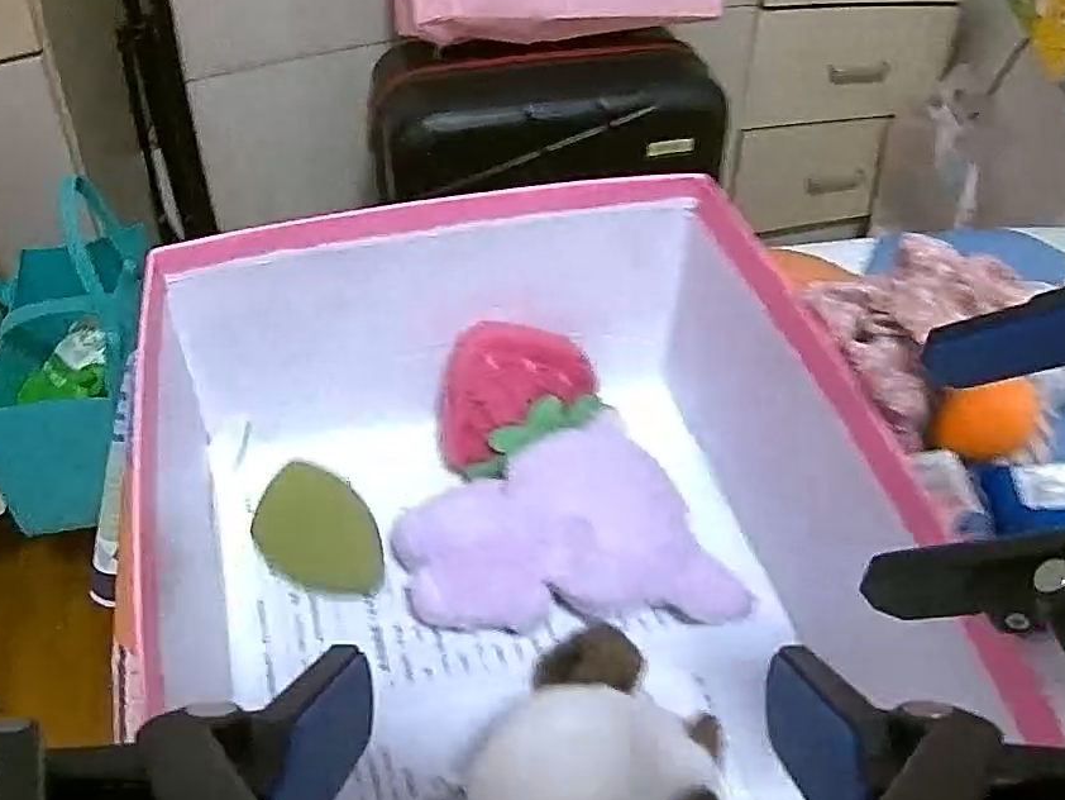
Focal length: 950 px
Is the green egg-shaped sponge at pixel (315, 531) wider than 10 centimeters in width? No
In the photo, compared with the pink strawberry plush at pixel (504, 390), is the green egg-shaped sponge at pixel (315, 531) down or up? down
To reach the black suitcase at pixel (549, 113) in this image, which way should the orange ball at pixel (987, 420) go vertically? up
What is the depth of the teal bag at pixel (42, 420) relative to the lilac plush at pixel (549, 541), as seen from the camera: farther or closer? farther
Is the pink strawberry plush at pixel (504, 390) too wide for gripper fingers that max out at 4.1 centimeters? Yes
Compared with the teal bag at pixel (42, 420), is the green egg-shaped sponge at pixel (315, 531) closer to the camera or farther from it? closer
